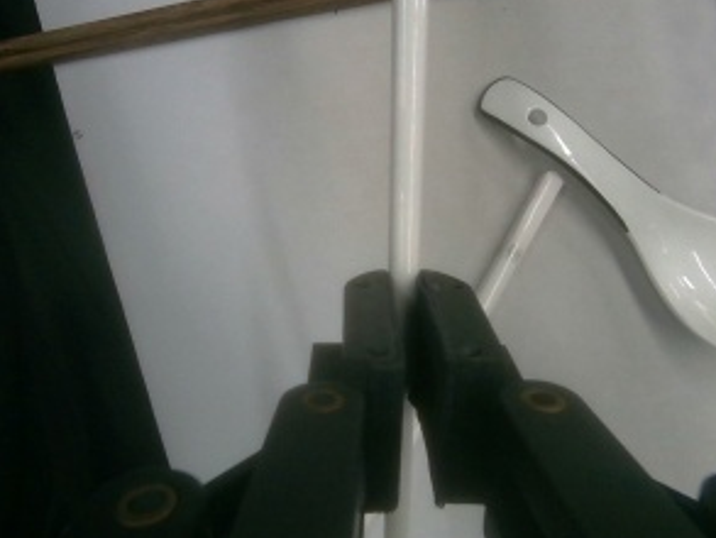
- If you stretched a string from the white chopstick near x=406, y=130 straight to the surface at x=138, y=177, how long would it be? A rough figure will do.
- around 12cm
